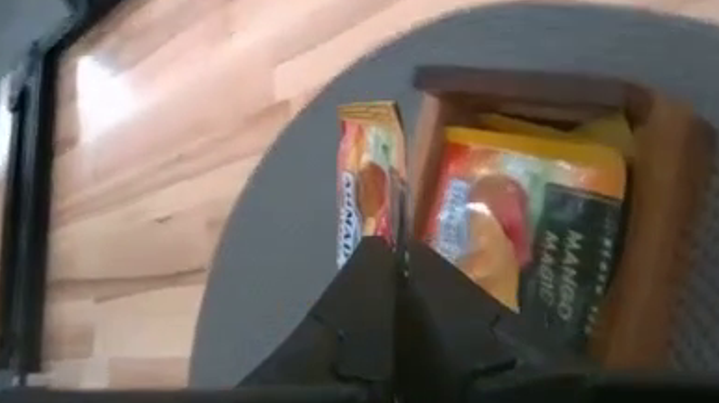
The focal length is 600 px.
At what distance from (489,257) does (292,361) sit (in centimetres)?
11.3

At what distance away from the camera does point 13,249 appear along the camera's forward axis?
0.561 meters

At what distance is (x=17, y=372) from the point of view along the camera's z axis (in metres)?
0.504

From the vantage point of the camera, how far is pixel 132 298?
16.83 inches

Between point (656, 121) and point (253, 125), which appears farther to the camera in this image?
point (253, 125)

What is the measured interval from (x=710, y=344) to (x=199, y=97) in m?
0.322

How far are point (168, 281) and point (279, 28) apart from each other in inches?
7.15

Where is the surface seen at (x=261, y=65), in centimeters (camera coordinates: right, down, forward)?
(-5.9, -8.2, 35.6)

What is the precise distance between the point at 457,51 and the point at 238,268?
0.175m

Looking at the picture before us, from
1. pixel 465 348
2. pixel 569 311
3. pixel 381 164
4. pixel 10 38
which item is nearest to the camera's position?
pixel 465 348

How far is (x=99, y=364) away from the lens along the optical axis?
450 mm

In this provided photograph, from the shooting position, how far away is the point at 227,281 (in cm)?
35.2

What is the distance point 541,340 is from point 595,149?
0.091 metres

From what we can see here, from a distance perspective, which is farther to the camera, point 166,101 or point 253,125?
point 166,101

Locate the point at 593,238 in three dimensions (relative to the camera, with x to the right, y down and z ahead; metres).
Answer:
(0.056, 0.009, 0.148)

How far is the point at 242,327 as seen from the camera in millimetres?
337

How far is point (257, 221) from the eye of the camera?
1.112ft

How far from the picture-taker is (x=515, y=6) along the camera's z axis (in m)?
0.242

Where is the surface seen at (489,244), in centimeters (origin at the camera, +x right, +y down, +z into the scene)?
(3.5, 1.2, 16.9)

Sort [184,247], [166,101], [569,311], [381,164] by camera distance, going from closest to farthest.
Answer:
[381,164], [569,311], [184,247], [166,101]

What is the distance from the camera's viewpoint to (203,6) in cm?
40.9

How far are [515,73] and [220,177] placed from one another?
24.3 cm
